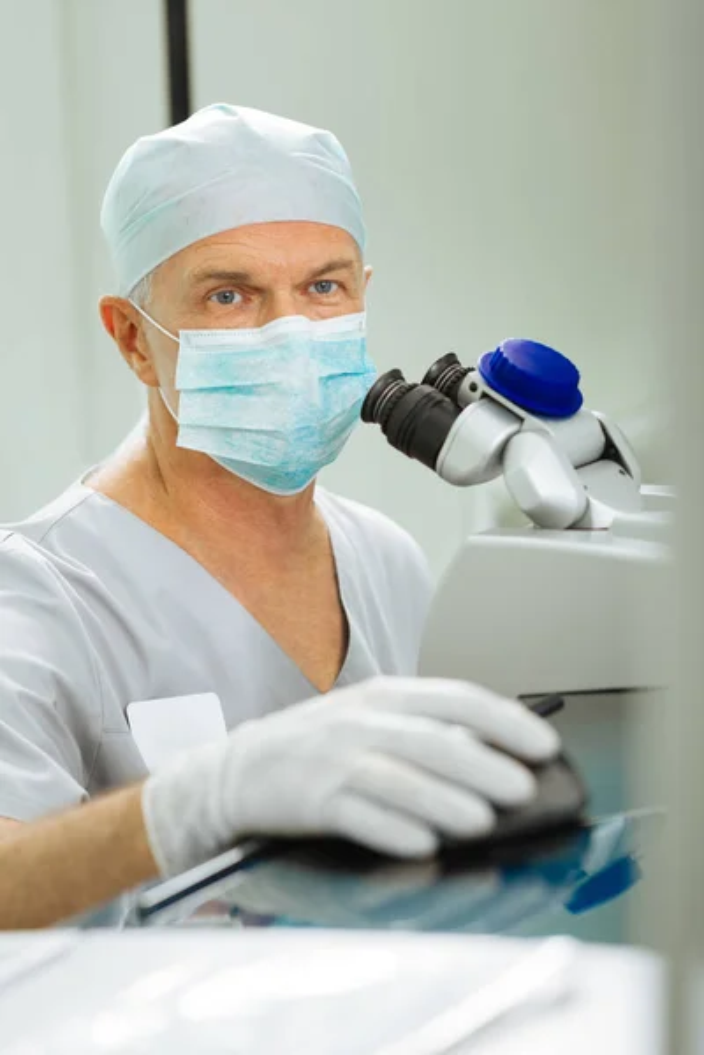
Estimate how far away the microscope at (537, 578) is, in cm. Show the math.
Edge pixels: (495, 347), (605, 812)
True span ≈ 26.9 cm
Span in the image = √((605 - 495)² + (812 - 347)²) = 478 px
Focal length ≈ 2700 px
Depth = focal length · true span / span in the image = 2700 · 26.9 / 478 = 151.9 cm
